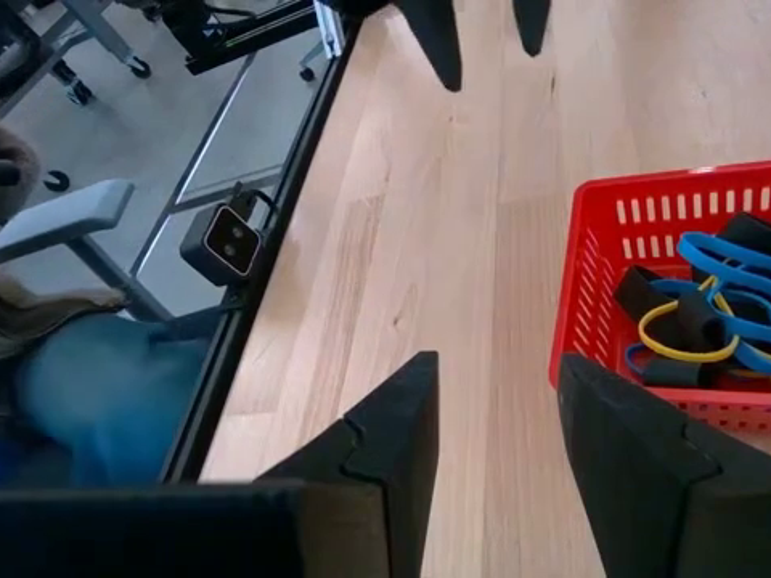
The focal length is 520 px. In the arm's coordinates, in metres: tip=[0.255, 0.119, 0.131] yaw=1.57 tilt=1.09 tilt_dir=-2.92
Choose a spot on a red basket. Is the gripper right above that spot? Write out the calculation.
Red basket: pixel (635, 211)
Going straight down, the gripper lands at: (619, 542)
Gap right in the image ≈ 0.041 m
Gap up in the image ≈ 0.139 m
Image right, in the arm's axes = (cos(yaw), sin(yaw)) = (cos(1.57), sin(1.57)) = (0.001, 1.000)
Image up, in the arm's axes = (-sin(yaw), cos(yaw)) = (-1.000, 0.001)
Move = gap right * image right + gap up * image up = 0.041 * (0.001, 1.000) + 0.139 * (-1.000, 0.001) = (-0.139, 0.041) m
Target = tip + move = (0.255, 0.119) + (-0.139, 0.041) = (0.116, 0.160) m
Length of the move = sqrt((-0.139)^2 + 0.041^2) = 0.145 m
Lined up (within 0.02 m)? 0.145 >= 0.02, so no
